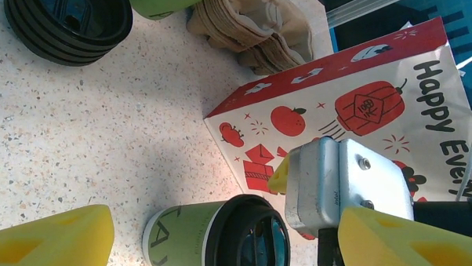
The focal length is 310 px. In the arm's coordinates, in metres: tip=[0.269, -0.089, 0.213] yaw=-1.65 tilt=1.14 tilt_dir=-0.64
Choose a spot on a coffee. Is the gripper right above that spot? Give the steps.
Coffee: at (178, 242)
Going straight down, the gripper lands at: (12, 229)
Offset right in the image: about 0.102 m
Offset up in the image: about -0.007 m
Image right, in the arm's axes = (cos(yaw), sin(yaw)) = (cos(-1.65), sin(-1.65)) = (-0.079, -0.997)
Image up, in the arm's axes = (-sin(yaw), cos(yaw)) = (0.997, -0.079)
Move = offset right * image right + offset up * image up = 0.102 * (-0.079, -0.997) + (-0.007) * (0.997, -0.079) = (-0.015, -0.101) m
Target = tip + move = (0.269, -0.089) + (-0.015, -0.101) = (0.254, -0.190) m
Length of the move = sqrt((-0.015)^2 + (-0.101)^2) = 0.102 m
Lined up (within 0.02 m)? 0.102 >= 0.02, so no
